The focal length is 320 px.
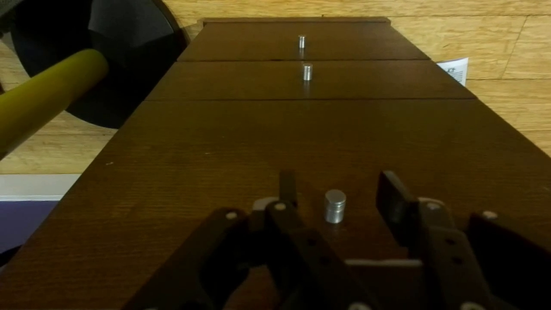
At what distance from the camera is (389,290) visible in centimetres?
8.5

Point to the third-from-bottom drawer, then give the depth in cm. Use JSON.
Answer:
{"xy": [240, 138], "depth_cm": 26.7}

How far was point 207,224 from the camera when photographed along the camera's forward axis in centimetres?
11.2

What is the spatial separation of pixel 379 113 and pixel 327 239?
167mm

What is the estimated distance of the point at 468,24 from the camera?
2.136ft

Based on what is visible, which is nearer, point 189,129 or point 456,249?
point 456,249

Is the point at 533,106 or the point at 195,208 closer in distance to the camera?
the point at 195,208

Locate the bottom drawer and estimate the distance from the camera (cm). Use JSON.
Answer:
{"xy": [302, 42], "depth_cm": 47.3}

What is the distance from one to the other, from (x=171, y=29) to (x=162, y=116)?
40.8 cm

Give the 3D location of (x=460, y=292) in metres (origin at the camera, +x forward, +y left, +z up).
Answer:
(0.073, -0.042, -0.032)

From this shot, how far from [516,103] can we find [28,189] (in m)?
1.262

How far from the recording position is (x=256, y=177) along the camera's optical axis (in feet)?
0.730

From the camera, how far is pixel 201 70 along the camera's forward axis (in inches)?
15.67

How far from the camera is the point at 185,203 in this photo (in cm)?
20.1

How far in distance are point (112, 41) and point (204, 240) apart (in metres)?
0.656

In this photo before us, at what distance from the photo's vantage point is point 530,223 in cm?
18.6

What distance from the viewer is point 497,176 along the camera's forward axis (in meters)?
0.222

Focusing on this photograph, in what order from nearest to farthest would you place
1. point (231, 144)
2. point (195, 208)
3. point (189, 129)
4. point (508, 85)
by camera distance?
point (195, 208) < point (231, 144) < point (189, 129) < point (508, 85)

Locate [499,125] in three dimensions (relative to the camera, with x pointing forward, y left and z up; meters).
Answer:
(0.280, -0.197, 0.027)
